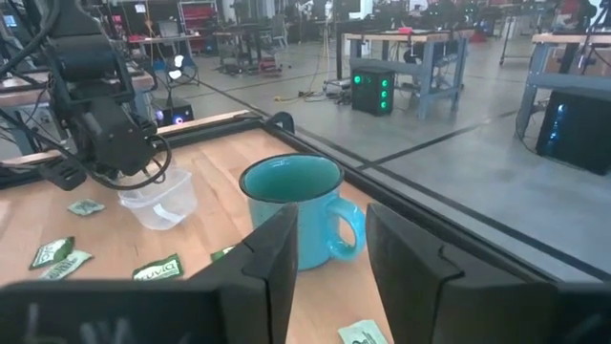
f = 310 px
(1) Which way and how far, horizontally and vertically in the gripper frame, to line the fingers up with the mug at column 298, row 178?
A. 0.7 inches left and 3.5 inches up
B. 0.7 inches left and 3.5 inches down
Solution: B
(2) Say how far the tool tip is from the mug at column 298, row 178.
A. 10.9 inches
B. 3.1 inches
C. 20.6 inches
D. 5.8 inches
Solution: A
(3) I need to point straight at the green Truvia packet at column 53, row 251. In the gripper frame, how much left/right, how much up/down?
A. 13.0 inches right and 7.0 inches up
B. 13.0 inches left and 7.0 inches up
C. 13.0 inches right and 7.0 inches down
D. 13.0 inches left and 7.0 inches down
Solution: D
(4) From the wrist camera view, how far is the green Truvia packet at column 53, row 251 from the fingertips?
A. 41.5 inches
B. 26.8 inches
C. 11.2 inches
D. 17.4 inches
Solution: D
